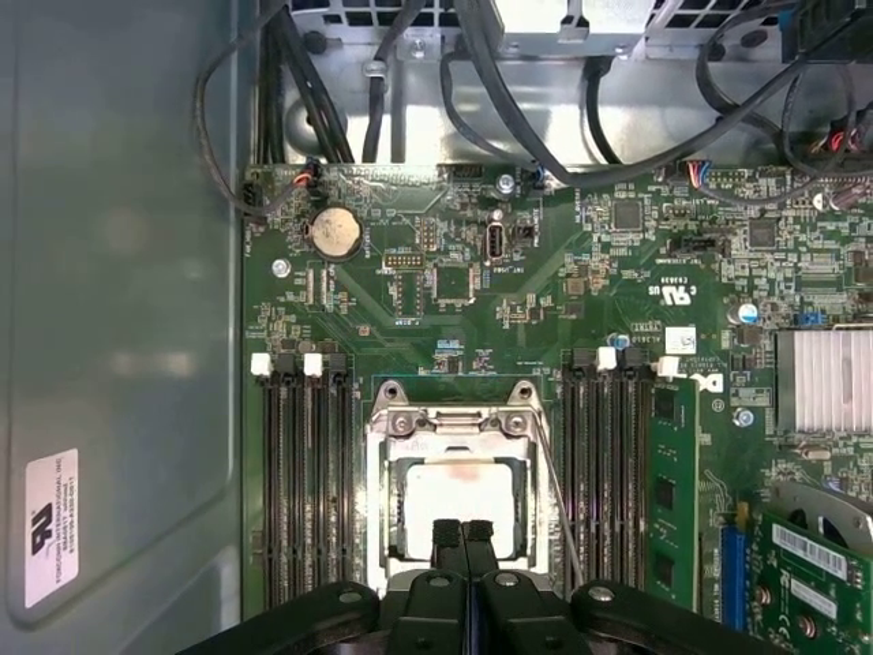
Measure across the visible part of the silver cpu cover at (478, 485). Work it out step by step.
Real span ≈ 7.5 cm
Opposite edges: (367, 485), (547, 485)
Apparent span = 547 - 367 = 180 px
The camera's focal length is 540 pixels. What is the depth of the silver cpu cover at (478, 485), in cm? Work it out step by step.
Distance = focal length · real span / apparent span = 540 · 7.5 / 180 = 22.5 cm
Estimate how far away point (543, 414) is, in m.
0.226
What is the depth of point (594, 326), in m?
0.228
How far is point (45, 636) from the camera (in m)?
0.115
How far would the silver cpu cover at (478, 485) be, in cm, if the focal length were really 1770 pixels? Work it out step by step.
Distance = focal length · real span / apparent span = 1770 · 7.5 / 180 = 73.8 cm
